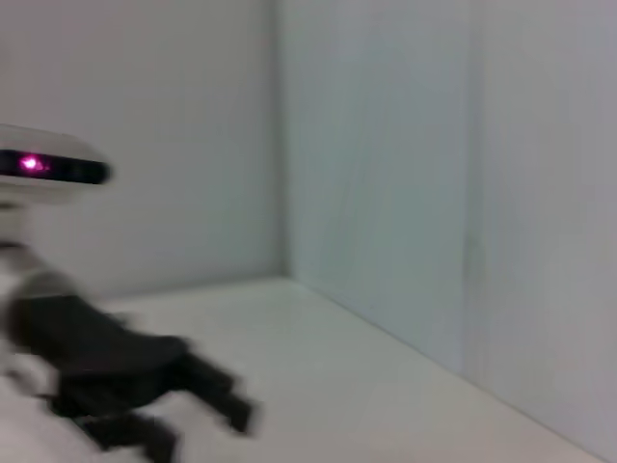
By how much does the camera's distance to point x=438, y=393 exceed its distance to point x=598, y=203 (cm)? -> ~12.6 cm.
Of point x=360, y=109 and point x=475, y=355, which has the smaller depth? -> Point x=475, y=355.
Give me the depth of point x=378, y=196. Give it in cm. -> ~65.1 cm.
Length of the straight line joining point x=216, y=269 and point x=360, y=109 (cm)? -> ~37.8 cm.
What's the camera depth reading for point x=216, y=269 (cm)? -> ~90.5 cm.
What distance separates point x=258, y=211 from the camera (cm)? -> ~91.7 cm.
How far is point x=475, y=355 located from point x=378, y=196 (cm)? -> ~20.0 cm.
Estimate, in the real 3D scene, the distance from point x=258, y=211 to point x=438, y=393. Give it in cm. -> ~45.4 cm.
